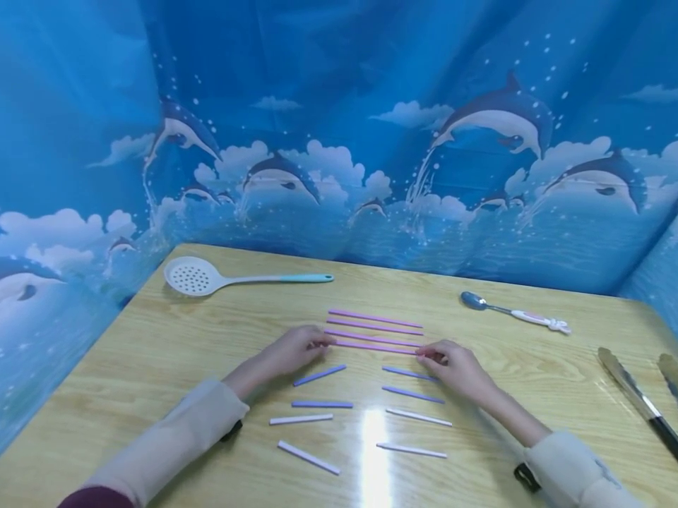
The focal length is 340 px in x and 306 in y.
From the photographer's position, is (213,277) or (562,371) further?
(213,277)

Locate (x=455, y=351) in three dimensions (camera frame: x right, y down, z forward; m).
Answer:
(0.166, 0.154, 0.483)

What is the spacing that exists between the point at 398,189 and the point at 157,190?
1.455 feet

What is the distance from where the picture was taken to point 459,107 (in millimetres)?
523

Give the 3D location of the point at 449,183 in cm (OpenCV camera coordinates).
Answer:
(19.4, -13.8, 59.4)

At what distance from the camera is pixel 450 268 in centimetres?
71.4

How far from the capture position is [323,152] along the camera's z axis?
0.61 meters

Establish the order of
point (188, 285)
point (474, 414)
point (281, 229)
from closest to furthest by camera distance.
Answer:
point (474, 414)
point (188, 285)
point (281, 229)

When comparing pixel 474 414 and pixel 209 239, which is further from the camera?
pixel 209 239

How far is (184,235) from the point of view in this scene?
29.08 inches

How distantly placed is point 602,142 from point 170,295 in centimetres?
80.2

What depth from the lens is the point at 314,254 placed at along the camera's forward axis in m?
0.74

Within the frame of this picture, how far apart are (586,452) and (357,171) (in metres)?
0.51

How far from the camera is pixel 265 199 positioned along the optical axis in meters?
0.68

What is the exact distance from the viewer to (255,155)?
62.1 centimetres

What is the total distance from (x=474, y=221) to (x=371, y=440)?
437 millimetres

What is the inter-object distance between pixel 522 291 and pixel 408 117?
0.44 meters

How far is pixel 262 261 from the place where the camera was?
72.0cm

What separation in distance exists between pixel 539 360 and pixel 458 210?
310mm

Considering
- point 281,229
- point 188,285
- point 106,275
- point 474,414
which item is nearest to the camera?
point 474,414

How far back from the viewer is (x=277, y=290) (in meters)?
0.65

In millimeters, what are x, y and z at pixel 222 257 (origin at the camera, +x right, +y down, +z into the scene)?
(-256, 8, 725)

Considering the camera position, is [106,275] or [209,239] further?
[209,239]
